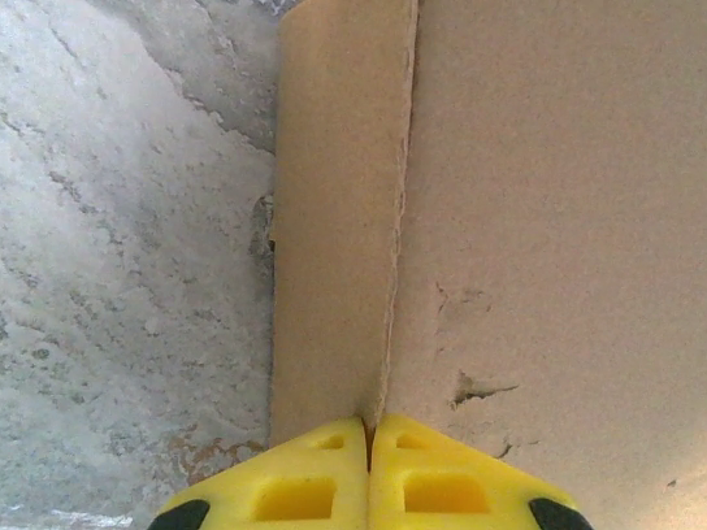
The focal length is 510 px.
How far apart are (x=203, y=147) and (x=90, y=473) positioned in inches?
2.86

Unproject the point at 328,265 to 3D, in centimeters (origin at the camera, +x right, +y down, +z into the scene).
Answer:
(-0.5, 0.0, 9.5)

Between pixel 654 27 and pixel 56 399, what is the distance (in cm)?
13.8

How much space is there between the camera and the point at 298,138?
0.10 meters

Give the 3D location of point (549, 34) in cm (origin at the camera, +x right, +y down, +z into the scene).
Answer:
(3.4, -4.0, 8.7)

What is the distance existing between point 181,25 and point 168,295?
5.6 cm

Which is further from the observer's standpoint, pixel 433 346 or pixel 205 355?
pixel 205 355

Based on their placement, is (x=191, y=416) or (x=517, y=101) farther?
(x=191, y=416)

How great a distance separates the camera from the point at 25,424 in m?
0.10

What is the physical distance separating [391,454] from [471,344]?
31 millimetres

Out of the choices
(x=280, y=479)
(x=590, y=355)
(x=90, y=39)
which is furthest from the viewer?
(x=590, y=355)

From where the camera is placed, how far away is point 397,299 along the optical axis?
8.7 centimetres

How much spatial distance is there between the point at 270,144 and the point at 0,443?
8.1cm

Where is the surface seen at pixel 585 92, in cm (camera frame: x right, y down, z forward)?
(4.3, -3.2, 9.3)

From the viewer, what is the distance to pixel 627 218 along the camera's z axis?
10.5cm

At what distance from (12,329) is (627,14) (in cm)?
12.8

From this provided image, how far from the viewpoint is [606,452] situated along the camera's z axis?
128 millimetres

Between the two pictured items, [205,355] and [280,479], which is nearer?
[280,479]

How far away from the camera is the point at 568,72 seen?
91mm

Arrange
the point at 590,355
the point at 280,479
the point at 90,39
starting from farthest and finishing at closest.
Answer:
the point at 590,355
the point at 90,39
the point at 280,479

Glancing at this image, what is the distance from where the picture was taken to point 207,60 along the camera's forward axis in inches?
4.19

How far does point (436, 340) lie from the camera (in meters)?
0.09

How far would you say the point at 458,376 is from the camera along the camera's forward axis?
100 mm
